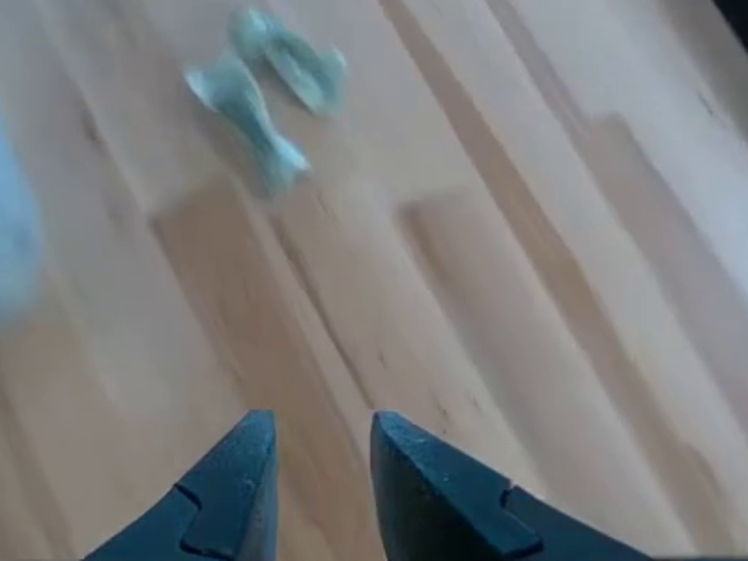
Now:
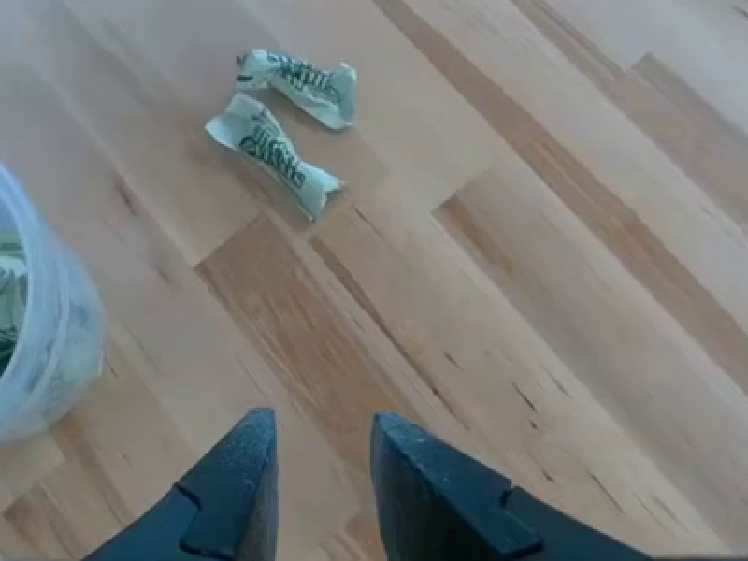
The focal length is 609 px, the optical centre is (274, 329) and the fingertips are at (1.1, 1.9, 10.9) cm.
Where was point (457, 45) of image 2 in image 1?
[447, 61]
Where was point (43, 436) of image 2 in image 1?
out of view
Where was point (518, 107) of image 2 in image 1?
[492, 136]
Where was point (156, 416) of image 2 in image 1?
[78, 362]
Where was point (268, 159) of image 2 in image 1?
[242, 125]
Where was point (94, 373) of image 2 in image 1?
[22, 302]
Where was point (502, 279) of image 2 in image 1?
[443, 294]
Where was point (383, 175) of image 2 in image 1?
[353, 169]
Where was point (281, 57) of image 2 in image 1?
[276, 25]
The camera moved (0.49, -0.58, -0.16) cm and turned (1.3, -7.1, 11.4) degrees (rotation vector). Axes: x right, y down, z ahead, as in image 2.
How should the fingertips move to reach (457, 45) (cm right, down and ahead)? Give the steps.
In image 1: (447, 61)
Lens distortion: small
Corrected for the turn = (447, 61) rotated by (-1.3, 7.1, -11.4) degrees = (471, 30)
Parallax in y = 30 - 45 = -15 px
Pixels from centre = 30 - 329 = -299 px
Depth = (focal length * move down - pixels from centre * move ahead) / parallax = (609 * (-0.58) - (-299) * (-0.16)) / (-15) = (-353.22 - 47.84) / (-15) = -401.06 / (-15) = 26.7 cm
Right of the camera = (x - centre x) * depth / focal length = (457 - 274) * 26.7 / 609 = 8.0 cm
Down from the camera = (y - centre y) * depth / focal length = (45 - 329) * 26.7 / 609 = -12.5 cm
Offset = (right, down, depth) - fingertips = (8.0, -12.5, 26.7) - (1.1, 1.9, 10.9) = (6.9, -14.4, 15.8) cm
Would closing now pinch that exact spot? no
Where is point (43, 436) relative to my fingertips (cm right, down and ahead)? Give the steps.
In image 1: out of view, so can't triangulate
Depth ≈ 25.0 cm
Right of the camera = (x - centre x) * depth / focal length = (43 - 274) * 25.0 / 609 = -9.5 cm
Down from the camera = (y - centre y) * depth / focal length = (436 - 329) * 25.0 / 609 = 4.4 cm
Offset = (right, down, depth) - fingertips = (-9.5, 4.4, 25.0) - (1.1, 1.9, 10.9) = (-10.6, 2.5, 14.1) cm
Would closing now pinch that exact spot? no
